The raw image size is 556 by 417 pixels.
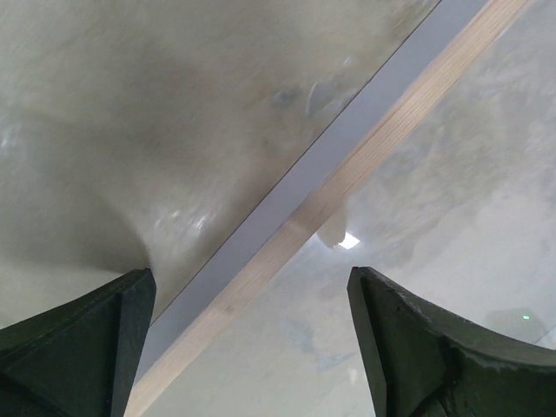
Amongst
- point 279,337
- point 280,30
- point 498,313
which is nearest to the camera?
point 280,30

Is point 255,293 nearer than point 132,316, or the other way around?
point 132,316

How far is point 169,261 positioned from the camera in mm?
153

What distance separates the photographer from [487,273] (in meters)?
0.24

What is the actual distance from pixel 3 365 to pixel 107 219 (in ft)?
0.25

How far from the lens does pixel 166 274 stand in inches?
6.14

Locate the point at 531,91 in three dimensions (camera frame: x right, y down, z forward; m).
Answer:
(0.117, -0.054, 0.174)

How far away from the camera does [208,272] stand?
0.521ft

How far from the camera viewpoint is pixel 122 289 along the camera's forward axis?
115mm

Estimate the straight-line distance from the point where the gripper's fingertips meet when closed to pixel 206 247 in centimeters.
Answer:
2.4

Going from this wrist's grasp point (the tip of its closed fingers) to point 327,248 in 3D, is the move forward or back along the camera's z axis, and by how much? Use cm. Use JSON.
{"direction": "forward", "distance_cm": 3.3}

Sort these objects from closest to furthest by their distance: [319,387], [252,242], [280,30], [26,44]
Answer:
[26,44], [280,30], [252,242], [319,387]

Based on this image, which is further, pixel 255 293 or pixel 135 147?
pixel 255 293

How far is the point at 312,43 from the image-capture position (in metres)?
0.13

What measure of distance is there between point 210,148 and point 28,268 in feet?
0.26

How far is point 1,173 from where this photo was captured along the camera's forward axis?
0.376 feet

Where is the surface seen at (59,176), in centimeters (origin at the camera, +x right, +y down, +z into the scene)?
(-7.2, -1.0, 12.1)

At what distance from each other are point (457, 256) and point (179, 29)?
0.632 feet

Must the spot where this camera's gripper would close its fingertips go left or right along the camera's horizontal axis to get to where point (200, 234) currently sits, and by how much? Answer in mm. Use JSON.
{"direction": "left", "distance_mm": 22}

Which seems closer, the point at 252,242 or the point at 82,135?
the point at 82,135

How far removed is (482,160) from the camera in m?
0.19

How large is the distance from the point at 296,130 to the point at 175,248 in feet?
0.22

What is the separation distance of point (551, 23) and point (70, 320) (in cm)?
20.7

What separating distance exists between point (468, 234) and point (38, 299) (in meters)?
0.21

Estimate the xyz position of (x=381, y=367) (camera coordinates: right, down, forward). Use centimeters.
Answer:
(3.2, 5.0, 11.6)

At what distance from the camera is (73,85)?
0.359ft

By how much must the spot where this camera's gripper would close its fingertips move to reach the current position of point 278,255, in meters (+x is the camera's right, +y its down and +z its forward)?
(0.010, -0.006, 0.010)
